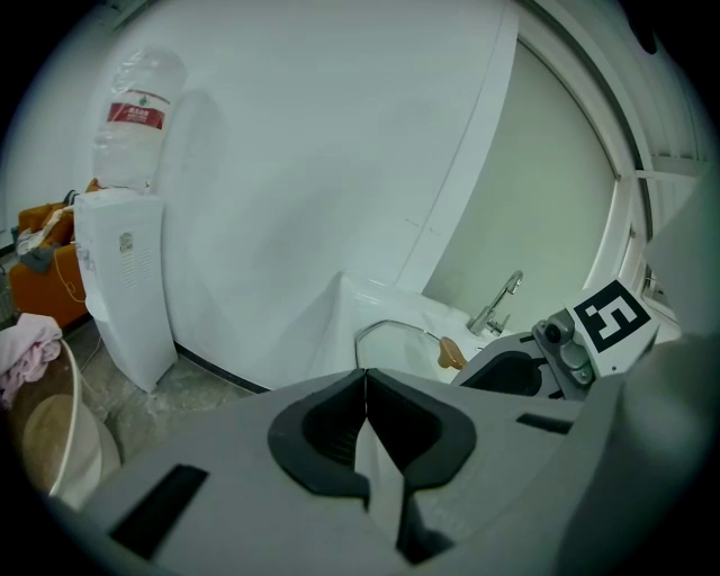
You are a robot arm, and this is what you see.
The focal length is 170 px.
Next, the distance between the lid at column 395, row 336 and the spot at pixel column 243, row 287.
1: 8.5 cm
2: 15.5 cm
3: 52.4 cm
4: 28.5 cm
3

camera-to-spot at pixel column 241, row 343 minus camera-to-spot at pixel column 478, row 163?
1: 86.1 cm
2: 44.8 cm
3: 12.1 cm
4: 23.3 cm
4

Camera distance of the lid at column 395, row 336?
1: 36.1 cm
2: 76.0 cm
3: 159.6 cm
1

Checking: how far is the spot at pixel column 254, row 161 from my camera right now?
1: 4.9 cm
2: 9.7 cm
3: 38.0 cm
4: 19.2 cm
3

